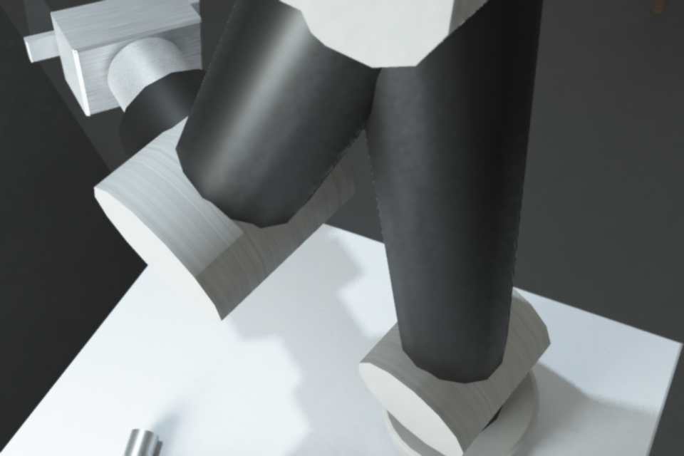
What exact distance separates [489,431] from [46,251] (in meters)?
0.655

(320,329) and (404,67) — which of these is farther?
(320,329)

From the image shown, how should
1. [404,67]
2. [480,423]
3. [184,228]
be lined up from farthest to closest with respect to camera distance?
[480,423], [184,228], [404,67]

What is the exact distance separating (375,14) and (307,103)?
6.9 cm

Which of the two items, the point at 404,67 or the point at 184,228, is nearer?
the point at 404,67

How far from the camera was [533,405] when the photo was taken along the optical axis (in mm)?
582

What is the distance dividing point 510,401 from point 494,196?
31.2 centimetres

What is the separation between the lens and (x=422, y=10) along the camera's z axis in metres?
0.204

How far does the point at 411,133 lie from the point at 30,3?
13.28 inches

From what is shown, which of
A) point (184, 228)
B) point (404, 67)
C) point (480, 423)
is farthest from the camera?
point (480, 423)

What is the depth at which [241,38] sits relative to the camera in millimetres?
282

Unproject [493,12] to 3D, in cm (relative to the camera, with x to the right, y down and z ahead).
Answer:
(5.2, -7.4, 24.2)

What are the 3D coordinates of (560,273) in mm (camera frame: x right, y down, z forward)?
(511, 106, 1644)

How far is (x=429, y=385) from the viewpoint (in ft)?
1.608

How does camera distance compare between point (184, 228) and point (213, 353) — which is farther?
point (213, 353)

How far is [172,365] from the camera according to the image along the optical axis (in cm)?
71.1

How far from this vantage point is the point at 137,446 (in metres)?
0.635

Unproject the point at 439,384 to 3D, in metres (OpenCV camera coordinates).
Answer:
(0.068, 0.109, 0.491)

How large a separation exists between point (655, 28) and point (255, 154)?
6.865 feet

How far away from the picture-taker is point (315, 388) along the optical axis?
2.184 feet

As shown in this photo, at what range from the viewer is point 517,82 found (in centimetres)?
28.0

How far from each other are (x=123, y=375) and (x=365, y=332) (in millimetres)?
251

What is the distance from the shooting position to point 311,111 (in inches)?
11.36
